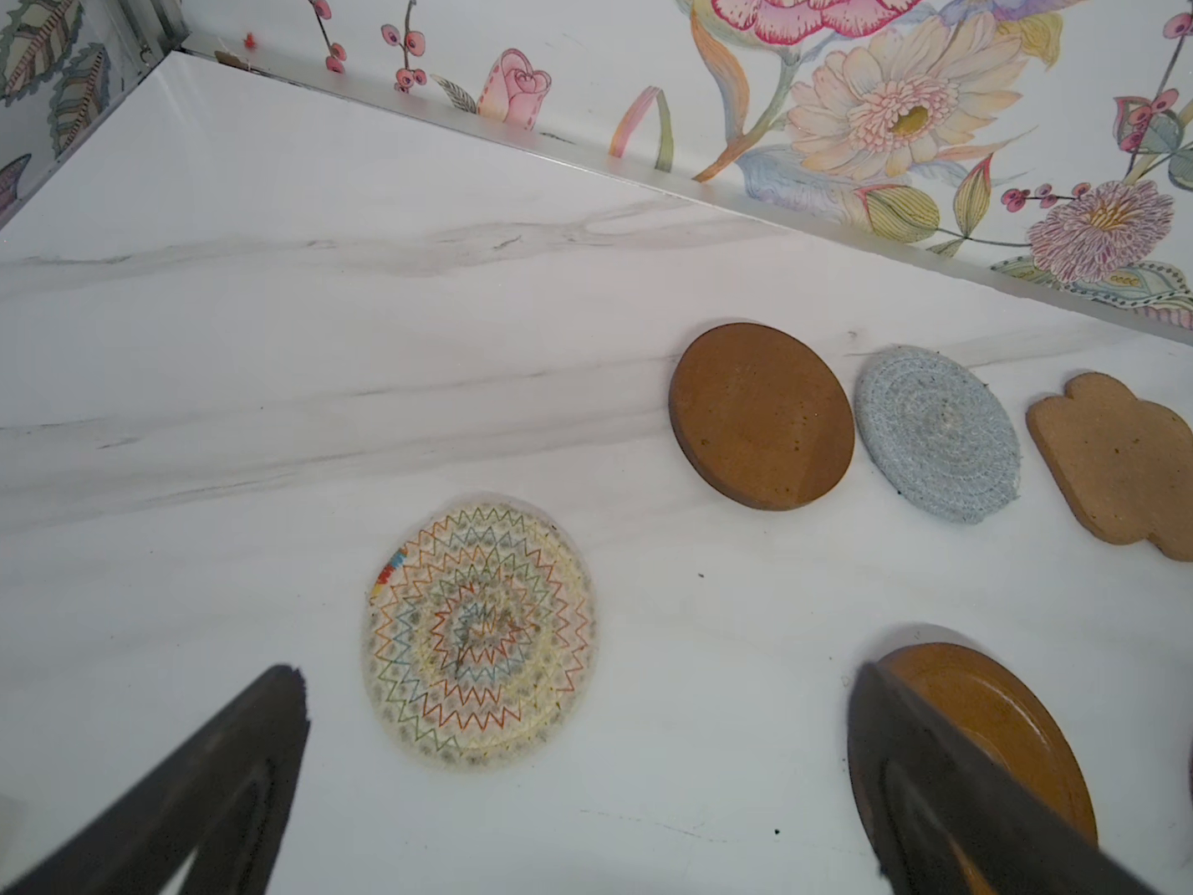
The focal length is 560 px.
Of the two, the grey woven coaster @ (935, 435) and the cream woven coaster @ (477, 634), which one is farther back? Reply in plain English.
Between the grey woven coaster @ (935, 435) and the cream woven coaster @ (477, 634), the greater distance from the camera belongs to the grey woven coaster.
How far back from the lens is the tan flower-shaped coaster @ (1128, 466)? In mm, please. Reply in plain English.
The tan flower-shaped coaster @ (1128, 466) appears at a camera distance of 348mm.
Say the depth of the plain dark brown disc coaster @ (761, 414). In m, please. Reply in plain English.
Relative to the camera, the plain dark brown disc coaster @ (761, 414) sits at a depth of 0.318m.
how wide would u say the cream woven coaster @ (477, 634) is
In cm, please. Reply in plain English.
The cream woven coaster @ (477, 634) is roughly 10.3cm across.
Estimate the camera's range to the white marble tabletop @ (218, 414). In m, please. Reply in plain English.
The white marble tabletop @ (218, 414) has a depth from the camera of 0.283m.
